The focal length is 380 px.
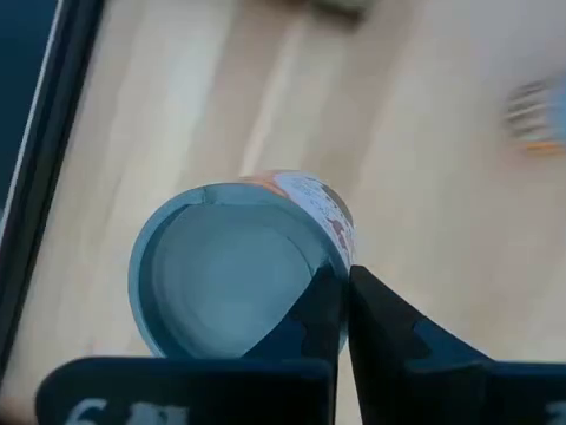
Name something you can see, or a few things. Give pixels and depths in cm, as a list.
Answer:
- can (236, 265): 11.9 cm

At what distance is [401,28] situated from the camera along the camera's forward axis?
0.303m

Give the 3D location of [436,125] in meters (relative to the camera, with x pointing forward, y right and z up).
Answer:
(0.310, 0.128, 0.072)

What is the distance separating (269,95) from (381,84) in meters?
0.092

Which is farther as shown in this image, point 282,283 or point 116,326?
point 116,326

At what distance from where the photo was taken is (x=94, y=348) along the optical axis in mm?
353

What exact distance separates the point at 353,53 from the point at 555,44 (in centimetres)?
16.4

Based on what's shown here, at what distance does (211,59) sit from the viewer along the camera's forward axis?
1.037 ft

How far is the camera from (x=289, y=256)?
0.115 meters

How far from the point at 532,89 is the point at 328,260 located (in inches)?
10.79

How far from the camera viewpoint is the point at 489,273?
12.61 inches

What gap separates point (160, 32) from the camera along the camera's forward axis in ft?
1.035

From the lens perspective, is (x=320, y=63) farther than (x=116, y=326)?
No

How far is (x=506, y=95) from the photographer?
30.3cm

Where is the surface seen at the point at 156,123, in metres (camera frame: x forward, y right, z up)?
(0.325, -0.105, 0.074)

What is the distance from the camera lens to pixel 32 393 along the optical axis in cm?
36.1

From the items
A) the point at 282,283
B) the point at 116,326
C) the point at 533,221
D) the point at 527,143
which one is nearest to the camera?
the point at 282,283

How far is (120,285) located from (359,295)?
1.014ft
